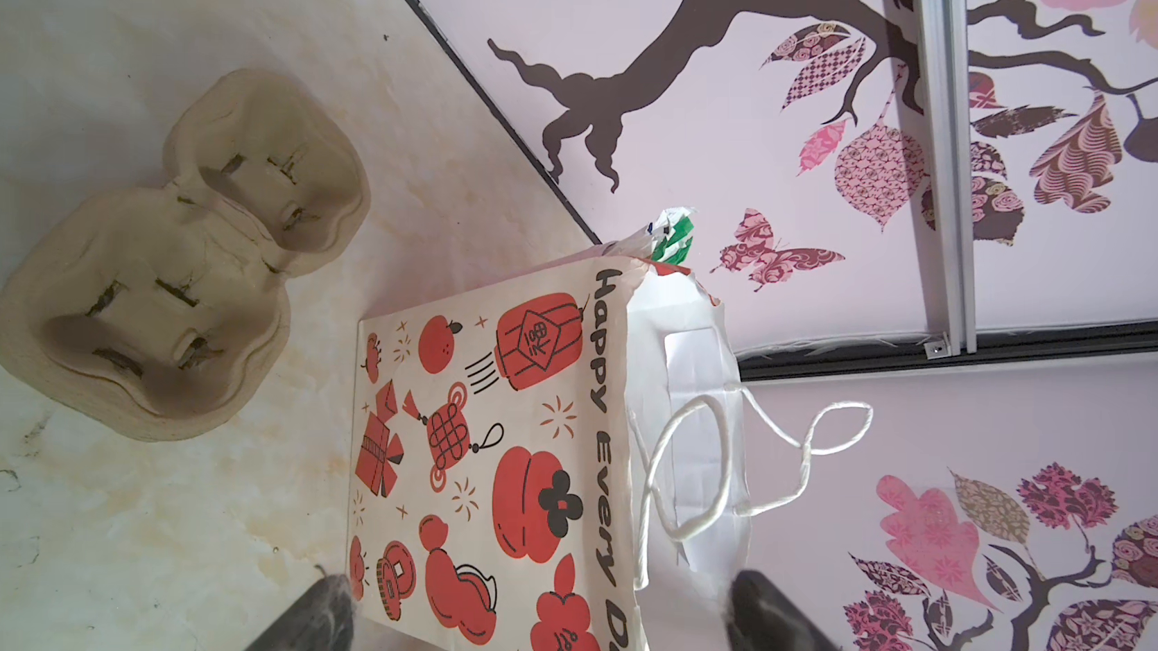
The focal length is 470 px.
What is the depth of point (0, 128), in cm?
24.4
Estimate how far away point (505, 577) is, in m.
0.254
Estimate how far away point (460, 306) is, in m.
0.305
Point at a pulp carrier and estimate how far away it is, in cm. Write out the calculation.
Location: (173, 265)
Endpoints: (61, 404), (338, 127)
Size in pixels = √((338 - 61)² + (404 - 127)²) = 392 px
Real size ≈ 21.6 cm
Depth = focal length · real size / size in pixels = 470 · 21.6 / 392 = 25.9 cm
